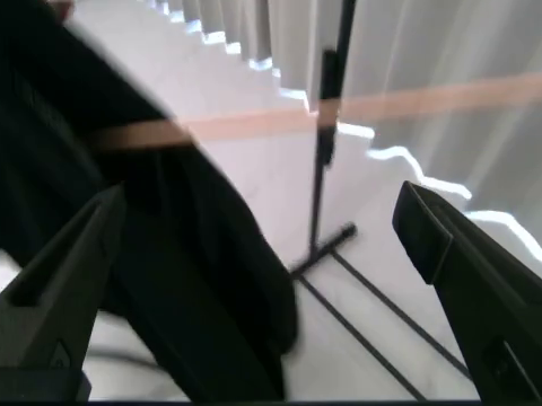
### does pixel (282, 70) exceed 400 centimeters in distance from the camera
no

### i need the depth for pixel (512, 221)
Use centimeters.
129.5 centimeters

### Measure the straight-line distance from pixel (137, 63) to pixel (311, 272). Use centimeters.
154.3 centimeters

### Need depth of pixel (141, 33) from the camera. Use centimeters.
216.6 centimeters

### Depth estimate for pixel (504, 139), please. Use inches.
47.0 inches

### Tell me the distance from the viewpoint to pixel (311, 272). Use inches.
47.3 inches

